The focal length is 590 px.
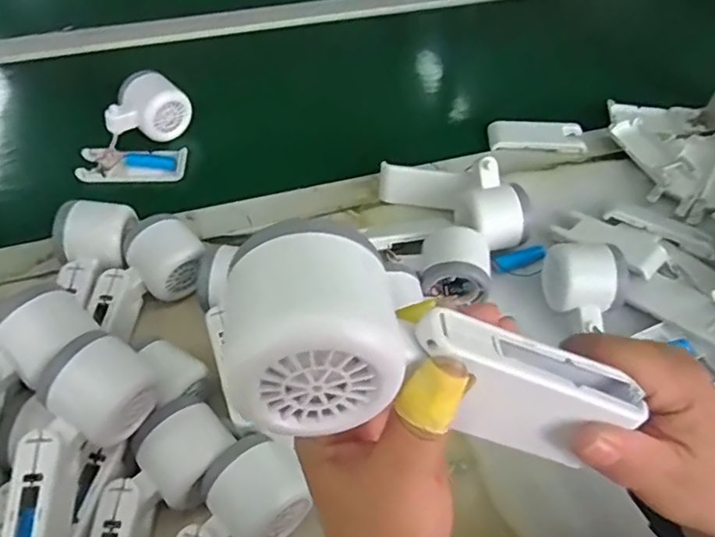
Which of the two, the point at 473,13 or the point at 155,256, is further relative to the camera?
the point at 473,13

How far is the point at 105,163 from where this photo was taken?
0.59 meters

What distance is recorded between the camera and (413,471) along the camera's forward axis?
0.700 feet

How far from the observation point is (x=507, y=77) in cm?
105.6

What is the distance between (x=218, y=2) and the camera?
1.38 m

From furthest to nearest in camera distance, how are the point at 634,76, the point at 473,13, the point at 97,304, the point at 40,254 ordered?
the point at 473,13
the point at 634,76
the point at 40,254
the point at 97,304

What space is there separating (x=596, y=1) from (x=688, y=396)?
0.71m

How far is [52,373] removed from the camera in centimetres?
36.8

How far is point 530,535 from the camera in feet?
1.32

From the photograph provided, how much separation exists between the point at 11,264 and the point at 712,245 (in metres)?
0.62

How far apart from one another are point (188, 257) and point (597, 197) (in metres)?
0.40

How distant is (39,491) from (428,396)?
25.6 cm

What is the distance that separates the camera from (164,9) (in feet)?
4.71

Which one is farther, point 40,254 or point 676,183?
point 676,183

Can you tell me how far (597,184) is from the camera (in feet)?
1.99

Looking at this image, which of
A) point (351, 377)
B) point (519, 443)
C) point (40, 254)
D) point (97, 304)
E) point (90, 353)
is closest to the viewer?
point (351, 377)

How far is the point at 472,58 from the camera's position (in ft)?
3.59

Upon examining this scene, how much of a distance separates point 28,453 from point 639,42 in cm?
79.9

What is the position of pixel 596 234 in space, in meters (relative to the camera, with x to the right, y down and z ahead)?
(0.223, -0.032, 0.551)

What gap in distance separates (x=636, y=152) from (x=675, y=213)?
0.265 feet

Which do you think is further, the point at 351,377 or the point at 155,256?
the point at 155,256

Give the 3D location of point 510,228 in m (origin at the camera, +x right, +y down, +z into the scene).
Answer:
(0.135, -0.036, 0.523)

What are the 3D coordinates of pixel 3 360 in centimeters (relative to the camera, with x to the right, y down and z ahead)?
(-23.0, 6.0, 38.5)
